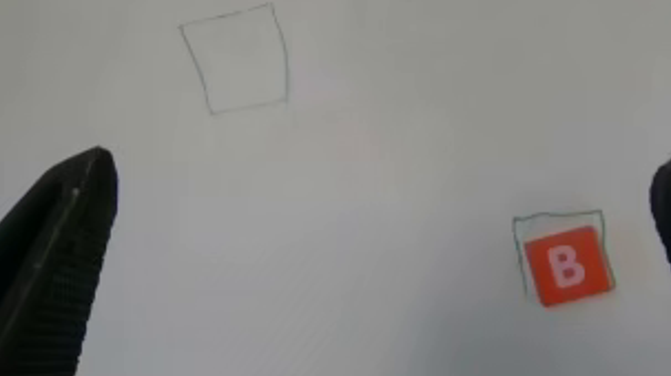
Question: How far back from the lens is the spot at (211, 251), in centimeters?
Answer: The spot at (211, 251) sits about 35.4 cm away.

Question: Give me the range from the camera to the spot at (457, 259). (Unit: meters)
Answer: It's 0.334 m away.

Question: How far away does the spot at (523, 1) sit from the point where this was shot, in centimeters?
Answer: Around 33.5 cm.

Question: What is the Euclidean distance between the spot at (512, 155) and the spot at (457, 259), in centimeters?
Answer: Best guess: 5.4 cm.

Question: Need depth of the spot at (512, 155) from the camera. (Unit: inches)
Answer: 13.1 in from the camera.

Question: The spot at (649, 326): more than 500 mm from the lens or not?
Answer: No.

